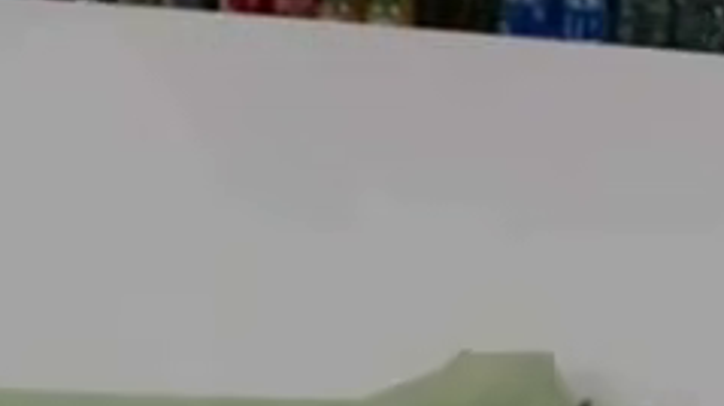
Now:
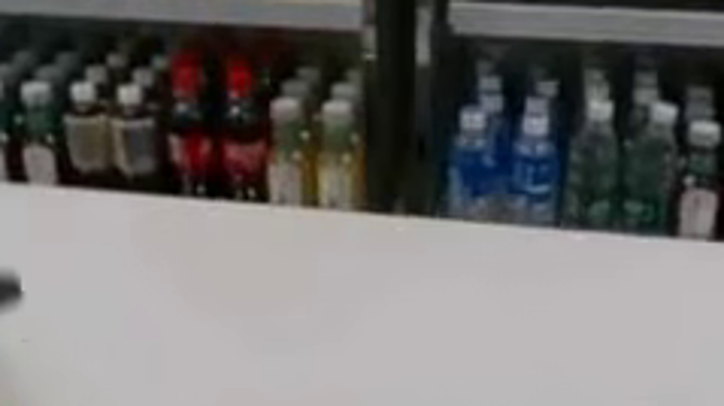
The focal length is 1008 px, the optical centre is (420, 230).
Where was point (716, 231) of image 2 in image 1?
out of view
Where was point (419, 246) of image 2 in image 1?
[492, 61]
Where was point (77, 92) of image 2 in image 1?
out of view
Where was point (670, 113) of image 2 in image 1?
out of view
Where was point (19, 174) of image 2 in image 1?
hidden
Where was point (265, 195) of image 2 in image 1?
hidden
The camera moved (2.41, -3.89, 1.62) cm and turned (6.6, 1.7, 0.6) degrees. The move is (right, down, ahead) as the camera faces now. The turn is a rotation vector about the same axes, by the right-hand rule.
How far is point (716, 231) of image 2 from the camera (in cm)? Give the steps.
In image 1: out of view, so can't triangulate
Estimated depth ≈ 134.8 cm
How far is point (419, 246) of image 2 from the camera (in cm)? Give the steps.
In image 1: (492, 61)
Lens distortion: small
With the camera's turn undone = (492, 61) rotated by (-6.6, -1.7, -0.6) degrees = (460, 178)
Shift in y = 178 - 246 = -68 px
Pixels from centre = 178 - 230 = -52 px
Depth = (focal length · move down - pixels from centre · move ahead) / shift = (1008 · (-3.89) - (-52) · 1.62) / (-68) = (-3921.12 - (-84.24)) / (-68) = -3836.88 / (-68) = 56.4 cm
